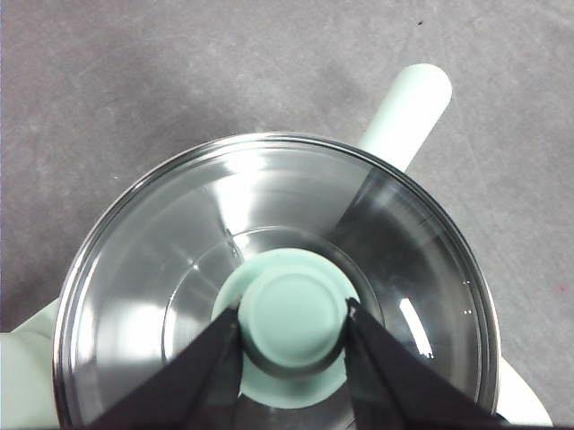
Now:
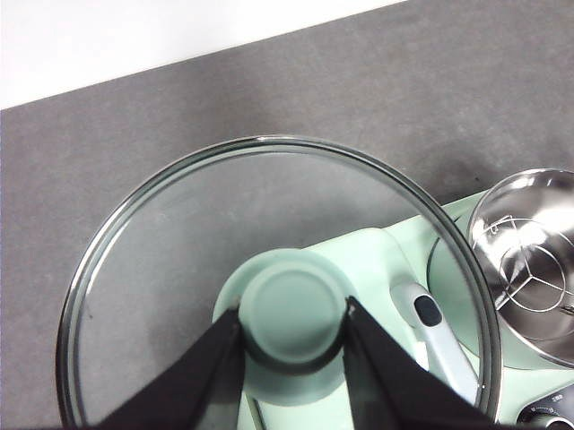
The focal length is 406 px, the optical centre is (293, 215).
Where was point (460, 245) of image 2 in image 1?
moved
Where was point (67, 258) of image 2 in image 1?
out of view
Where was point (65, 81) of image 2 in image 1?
out of view
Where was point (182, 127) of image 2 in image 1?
out of view
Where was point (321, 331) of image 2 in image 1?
moved
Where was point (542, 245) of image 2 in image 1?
hidden
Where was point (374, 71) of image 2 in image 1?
[47, 35]
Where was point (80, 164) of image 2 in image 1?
out of view
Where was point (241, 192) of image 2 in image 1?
out of view
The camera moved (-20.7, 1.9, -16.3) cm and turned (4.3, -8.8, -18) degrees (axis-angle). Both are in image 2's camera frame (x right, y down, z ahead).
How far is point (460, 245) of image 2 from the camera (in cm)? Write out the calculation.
Same point in image 1: it moved, so can't triangulate
Estimated depth ≈ 16.9 cm
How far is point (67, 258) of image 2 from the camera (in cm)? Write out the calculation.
Same point in image 1: out of view, so can't triangulate
Estimated depth ≈ 44.3 cm
